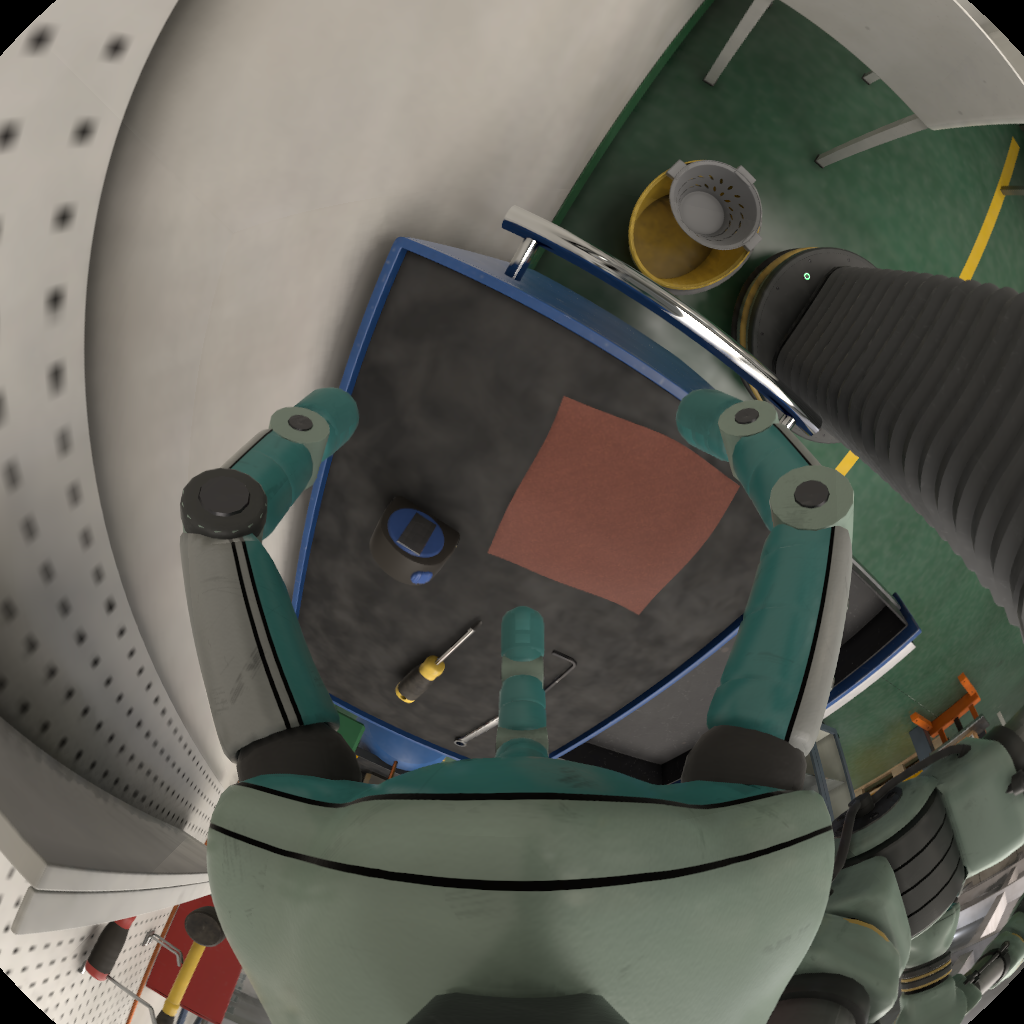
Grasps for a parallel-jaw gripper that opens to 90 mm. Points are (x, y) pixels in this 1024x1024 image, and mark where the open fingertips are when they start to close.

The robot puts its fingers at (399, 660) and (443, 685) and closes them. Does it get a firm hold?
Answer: Yes

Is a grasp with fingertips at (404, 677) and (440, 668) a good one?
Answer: No

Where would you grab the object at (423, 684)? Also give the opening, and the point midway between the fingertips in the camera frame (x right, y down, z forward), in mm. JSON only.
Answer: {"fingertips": [[423, 648], [454, 666]], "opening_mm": 46, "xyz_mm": [-90, 181, 486]}

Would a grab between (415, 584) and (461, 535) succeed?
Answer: Yes

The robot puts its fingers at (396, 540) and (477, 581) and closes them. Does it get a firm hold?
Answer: No

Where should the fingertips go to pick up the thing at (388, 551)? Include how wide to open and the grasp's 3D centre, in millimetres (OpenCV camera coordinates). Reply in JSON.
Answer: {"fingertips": [[370, 514], [451, 570]], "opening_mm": 87, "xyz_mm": [-89, 27, 355]}

